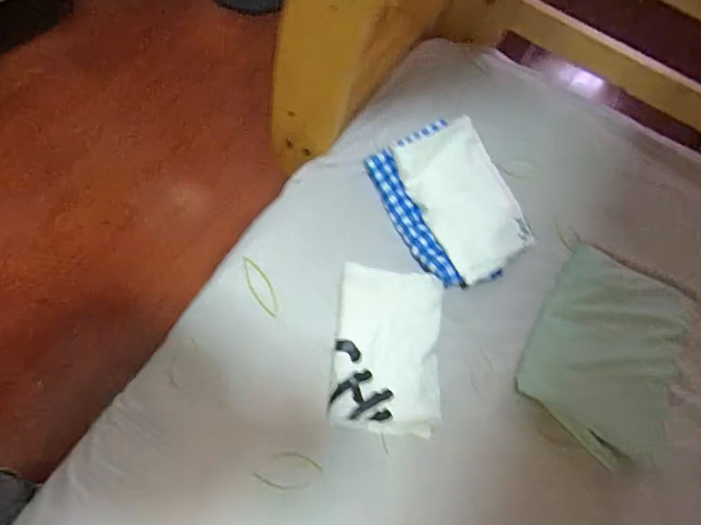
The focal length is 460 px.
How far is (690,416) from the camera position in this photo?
603 millimetres

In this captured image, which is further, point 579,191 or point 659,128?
point 659,128

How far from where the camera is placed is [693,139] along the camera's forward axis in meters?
0.892

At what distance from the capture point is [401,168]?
2.196ft

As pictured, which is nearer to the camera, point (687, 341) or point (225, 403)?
point (225, 403)

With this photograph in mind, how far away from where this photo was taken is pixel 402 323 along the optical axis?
0.592 meters

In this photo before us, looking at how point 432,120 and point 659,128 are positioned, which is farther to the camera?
point 659,128

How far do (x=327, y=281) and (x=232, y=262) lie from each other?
128 millimetres

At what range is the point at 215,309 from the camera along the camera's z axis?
57.9cm

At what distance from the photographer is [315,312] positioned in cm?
58.8

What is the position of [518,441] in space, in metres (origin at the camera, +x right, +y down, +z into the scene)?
(0.208, 0.222, 0.569)

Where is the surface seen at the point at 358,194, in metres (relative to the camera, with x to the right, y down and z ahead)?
(0.012, -0.098, 0.662)

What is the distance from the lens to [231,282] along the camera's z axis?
1.957ft

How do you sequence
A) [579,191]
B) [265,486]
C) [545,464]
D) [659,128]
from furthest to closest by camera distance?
[659,128] → [579,191] → [545,464] → [265,486]

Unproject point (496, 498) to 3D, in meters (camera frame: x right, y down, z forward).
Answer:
(0.175, 0.283, 0.549)

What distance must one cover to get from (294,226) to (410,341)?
22.2 cm

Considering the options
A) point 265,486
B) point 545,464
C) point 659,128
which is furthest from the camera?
point 659,128

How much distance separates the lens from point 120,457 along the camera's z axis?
1.599 ft

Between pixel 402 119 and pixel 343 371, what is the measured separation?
392mm

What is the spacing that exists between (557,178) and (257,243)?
0.506 meters

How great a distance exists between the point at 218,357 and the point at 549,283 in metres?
0.460

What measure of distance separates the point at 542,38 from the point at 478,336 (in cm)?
60.4

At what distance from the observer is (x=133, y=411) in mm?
512
